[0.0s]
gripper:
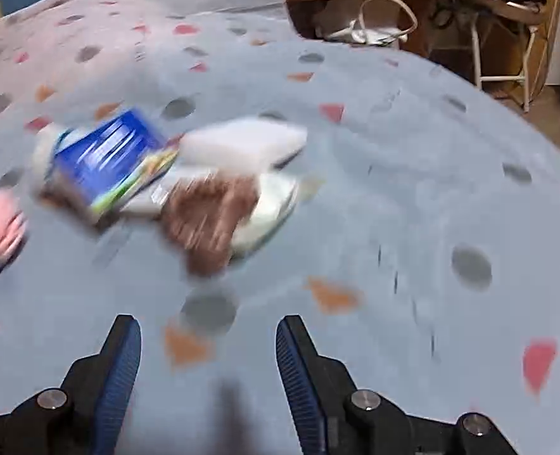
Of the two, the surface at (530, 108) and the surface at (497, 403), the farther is the surface at (530, 108).
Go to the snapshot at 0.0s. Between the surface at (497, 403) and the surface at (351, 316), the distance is 9.9cm.
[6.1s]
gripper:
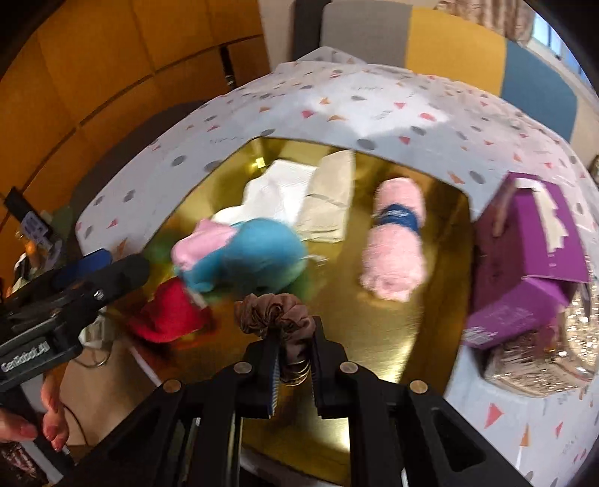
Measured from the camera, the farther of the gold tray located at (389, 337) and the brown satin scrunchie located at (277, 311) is the gold tray.
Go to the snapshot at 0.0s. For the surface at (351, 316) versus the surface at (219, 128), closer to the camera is the surface at (351, 316).
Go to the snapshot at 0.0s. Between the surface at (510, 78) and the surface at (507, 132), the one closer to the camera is the surface at (507, 132).
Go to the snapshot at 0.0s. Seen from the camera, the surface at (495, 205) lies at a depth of 27.3cm.
